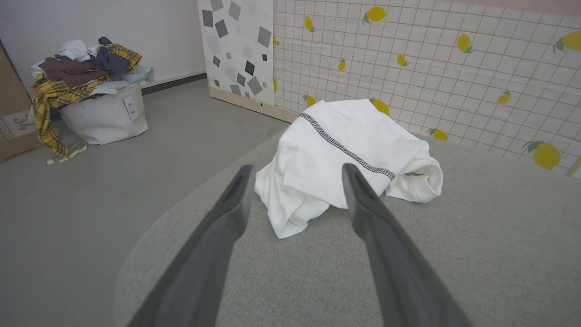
distance camera point [430, 119]
(in cm) Tell me briefly.
In camera coordinates, point [430, 119] has a depth of 89.9 cm.
camera to point [141, 126] distance pls
(in cm) Tell me briefly.
Point [141, 126] has a depth from the camera of 118.5 cm.
If you measured from the camera, would point [248, 124] or point [487, 261] be closer? Tell me briefly.
Of point [248, 124] and point [487, 261], the camera is closer to point [487, 261].
What's the range from the camera to point [188, 72], in cm? Tell me briefly.
The estimated depth of point [188, 72] from the camera is 182.2 cm.
